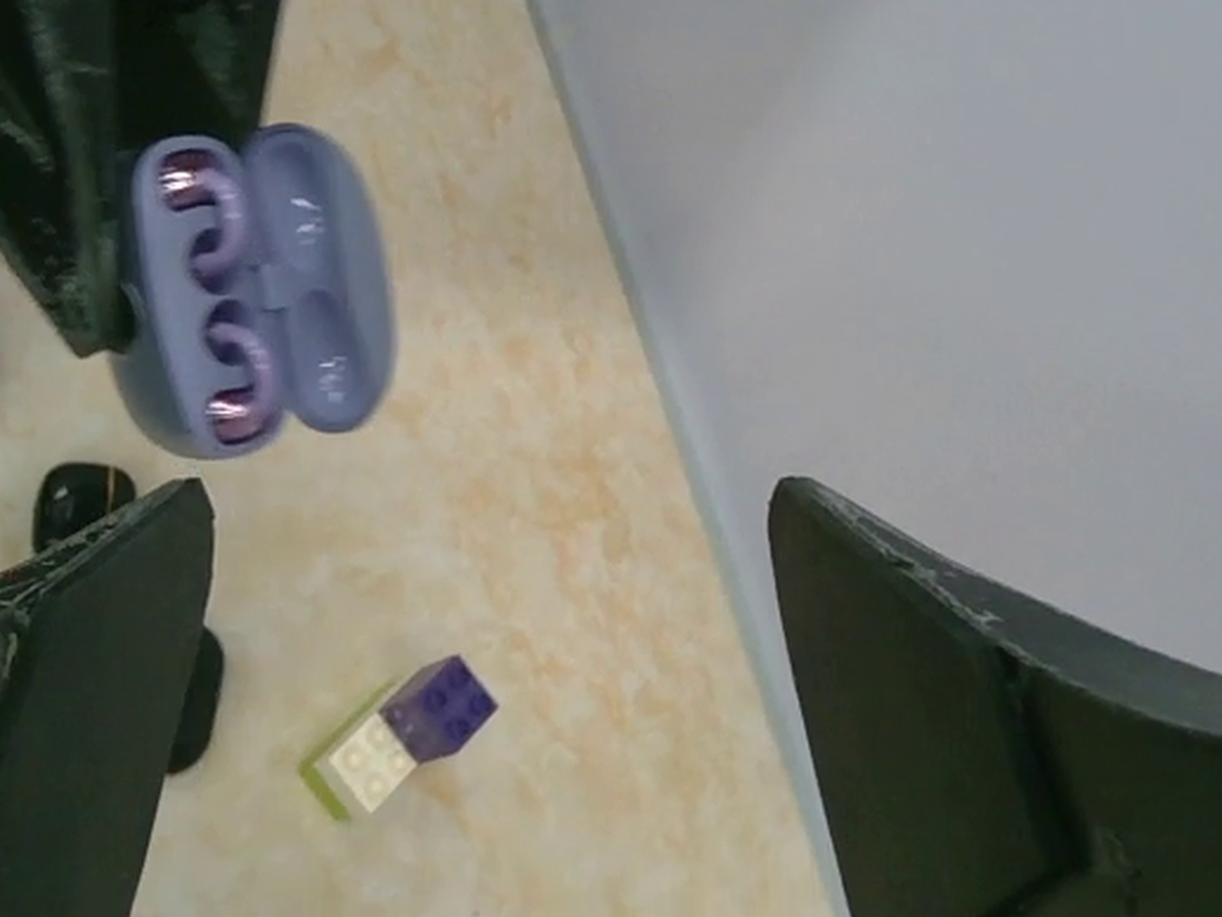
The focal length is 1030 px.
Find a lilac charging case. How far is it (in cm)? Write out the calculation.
Location: (306, 291)
Edge pixels: (232, 150), (264, 446)
Span in the image = √((264 − 232)² + (446 − 150)²) = 298 px
Actual span ≈ 5.8 cm
Distance = focal length × actual span / span in the image = 1030 × 5.8 / 298 = 20.0 cm
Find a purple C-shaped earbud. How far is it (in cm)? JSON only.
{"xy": [195, 180], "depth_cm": 19.2}
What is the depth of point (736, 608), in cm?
69.3
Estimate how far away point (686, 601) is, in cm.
67.0
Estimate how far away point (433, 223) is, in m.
0.69
